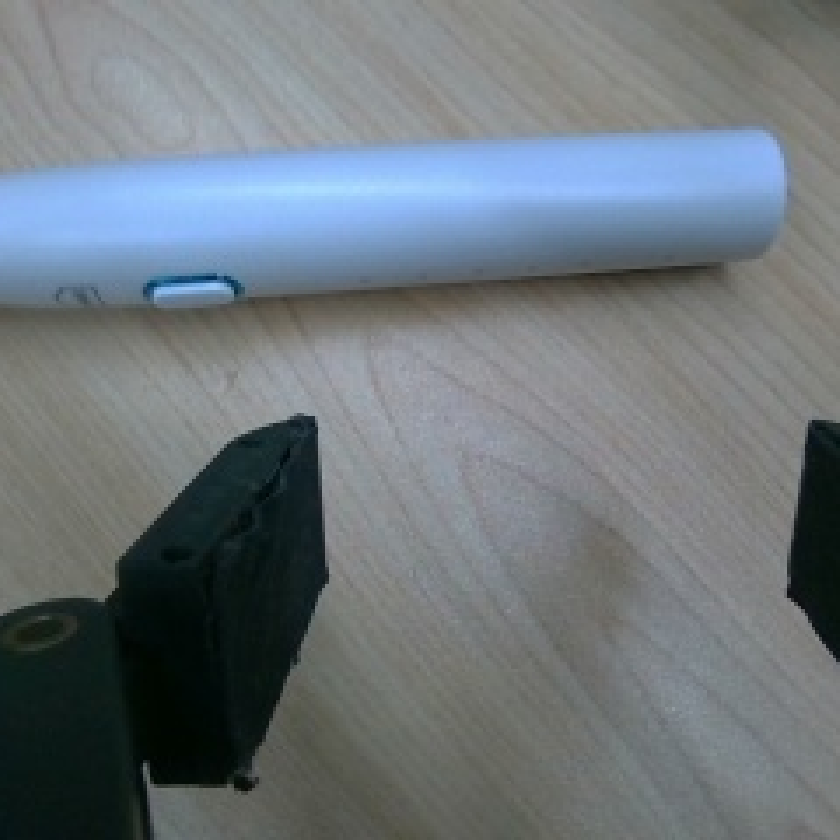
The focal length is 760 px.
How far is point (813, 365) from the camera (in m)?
0.155
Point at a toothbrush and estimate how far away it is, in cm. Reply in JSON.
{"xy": [180, 232], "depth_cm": 12.0}
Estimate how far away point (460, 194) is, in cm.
12.8
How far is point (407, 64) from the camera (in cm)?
15.7
